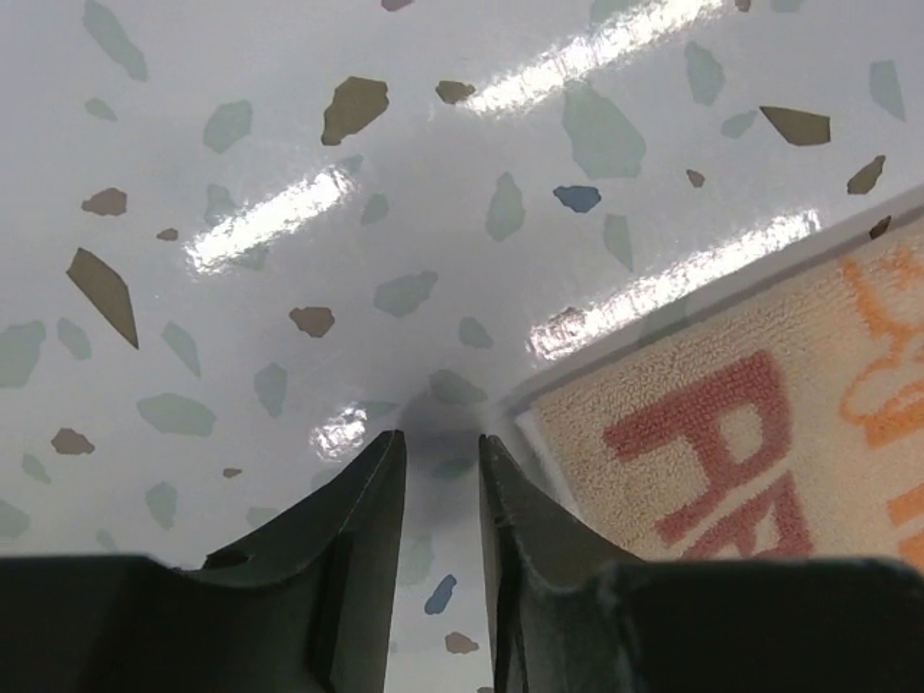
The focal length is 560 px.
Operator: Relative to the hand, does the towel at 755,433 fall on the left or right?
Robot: right
